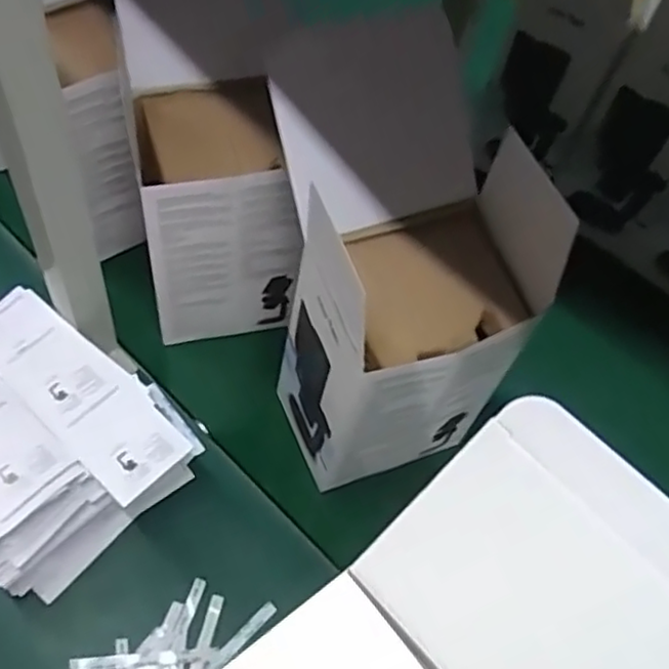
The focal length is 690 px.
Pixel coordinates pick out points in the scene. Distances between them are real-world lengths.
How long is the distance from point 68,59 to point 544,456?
0.611 m

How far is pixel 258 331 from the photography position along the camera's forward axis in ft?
2.380

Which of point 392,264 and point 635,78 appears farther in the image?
point 635,78

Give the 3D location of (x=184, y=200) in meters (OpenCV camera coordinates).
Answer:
(-0.118, -0.105, 0.539)

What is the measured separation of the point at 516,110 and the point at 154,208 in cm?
45.9

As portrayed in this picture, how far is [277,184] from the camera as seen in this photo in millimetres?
549

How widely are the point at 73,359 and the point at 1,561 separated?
0.177 metres

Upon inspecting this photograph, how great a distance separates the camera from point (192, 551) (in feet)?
1.934

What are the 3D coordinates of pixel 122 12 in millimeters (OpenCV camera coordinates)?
(-191, -289, 618)

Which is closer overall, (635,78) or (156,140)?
(156,140)

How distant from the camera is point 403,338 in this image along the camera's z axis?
493 mm

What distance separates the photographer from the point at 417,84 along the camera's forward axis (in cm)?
55.2

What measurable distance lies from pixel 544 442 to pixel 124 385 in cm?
37.5

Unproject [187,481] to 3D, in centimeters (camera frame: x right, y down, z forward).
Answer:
(-13.5, 13.5, 62.3)

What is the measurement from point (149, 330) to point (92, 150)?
0.181 m

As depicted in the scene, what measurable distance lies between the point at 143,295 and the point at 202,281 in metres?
0.075

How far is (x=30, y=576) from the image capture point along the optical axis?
54.4 cm

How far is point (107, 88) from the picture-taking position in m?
0.583

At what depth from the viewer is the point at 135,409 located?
57.2 centimetres

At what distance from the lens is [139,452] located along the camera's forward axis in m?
0.547

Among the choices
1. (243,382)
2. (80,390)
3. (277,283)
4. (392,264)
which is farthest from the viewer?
(243,382)

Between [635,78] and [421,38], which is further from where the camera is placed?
[635,78]

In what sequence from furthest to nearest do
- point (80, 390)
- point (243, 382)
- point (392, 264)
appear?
1. point (243, 382)
2. point (80, 390)
3. point (392, 264)
